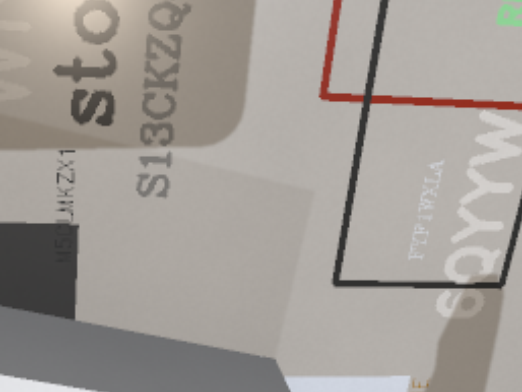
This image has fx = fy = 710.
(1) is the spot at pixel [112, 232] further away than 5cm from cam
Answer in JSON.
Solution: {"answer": true}
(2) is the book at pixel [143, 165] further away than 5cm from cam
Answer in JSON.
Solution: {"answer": true}
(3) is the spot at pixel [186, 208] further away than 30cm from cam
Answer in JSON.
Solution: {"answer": false}
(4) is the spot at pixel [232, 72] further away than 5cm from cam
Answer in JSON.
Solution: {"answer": true}
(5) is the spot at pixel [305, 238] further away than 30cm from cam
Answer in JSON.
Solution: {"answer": false}
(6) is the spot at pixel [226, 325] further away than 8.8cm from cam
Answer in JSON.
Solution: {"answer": true}
